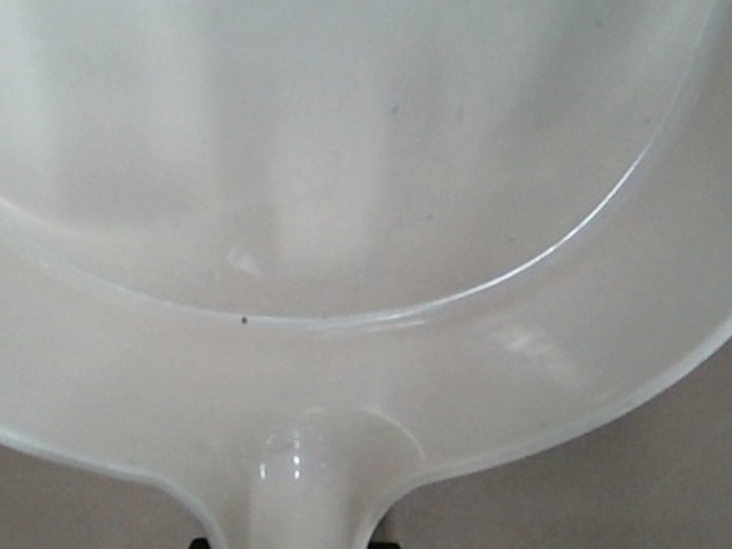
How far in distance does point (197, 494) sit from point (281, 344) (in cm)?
4.7

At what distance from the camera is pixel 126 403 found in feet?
0.504

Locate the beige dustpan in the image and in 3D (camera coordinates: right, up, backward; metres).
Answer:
(298, 117), at (-0.016, 0.036, -0.175)

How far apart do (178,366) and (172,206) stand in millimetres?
39

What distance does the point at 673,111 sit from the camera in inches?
6.71

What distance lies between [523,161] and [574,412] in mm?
63

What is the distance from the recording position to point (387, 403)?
162mm

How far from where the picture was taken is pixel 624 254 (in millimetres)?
166

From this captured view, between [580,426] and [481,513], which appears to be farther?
[481,513]

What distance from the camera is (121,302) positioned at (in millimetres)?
176

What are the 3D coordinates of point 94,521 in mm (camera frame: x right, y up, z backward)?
(-79, -71, -206)

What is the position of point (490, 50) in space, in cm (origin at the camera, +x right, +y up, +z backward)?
(2.8, 5.0, -17.3)

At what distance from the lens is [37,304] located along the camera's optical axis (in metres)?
0.166

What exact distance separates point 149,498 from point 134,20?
0.416 ft

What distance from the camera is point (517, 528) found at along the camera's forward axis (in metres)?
0.210

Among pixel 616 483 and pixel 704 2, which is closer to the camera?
pixel 704 2

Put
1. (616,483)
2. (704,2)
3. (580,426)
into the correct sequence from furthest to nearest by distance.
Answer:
1. (616,483)
2. (704,2)
3. (580,426)

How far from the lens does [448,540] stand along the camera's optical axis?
0.211 meters
